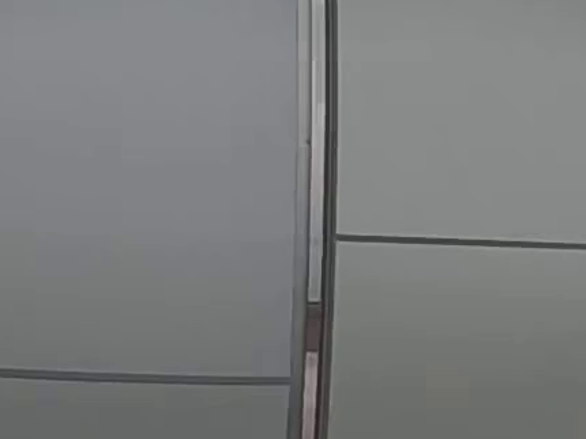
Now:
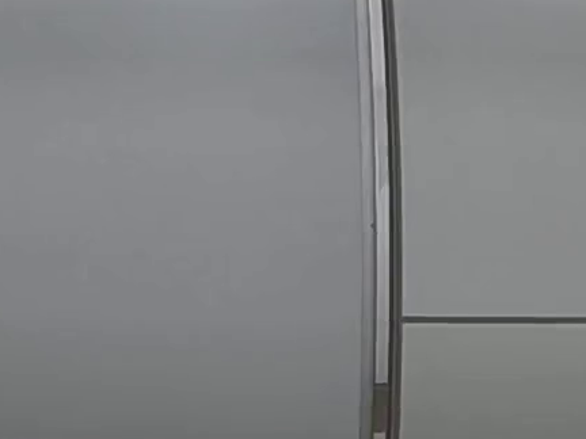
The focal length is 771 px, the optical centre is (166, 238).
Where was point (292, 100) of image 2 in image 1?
[229, 15]
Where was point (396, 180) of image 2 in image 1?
[333, 98]
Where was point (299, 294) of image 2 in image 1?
[232, 211]
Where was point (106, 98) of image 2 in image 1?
[38, 9]
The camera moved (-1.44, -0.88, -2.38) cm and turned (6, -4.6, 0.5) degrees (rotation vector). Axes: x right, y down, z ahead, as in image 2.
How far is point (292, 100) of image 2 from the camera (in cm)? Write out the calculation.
Match in image 1: (229, 15)
Lens distortion: too large to triangulate
Depth ~ 166.0 cm
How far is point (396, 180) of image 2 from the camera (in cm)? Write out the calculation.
Match in image 1: (333, 98)
Lens distortion: too large to triangulate
Depth ~ 161.9 cm
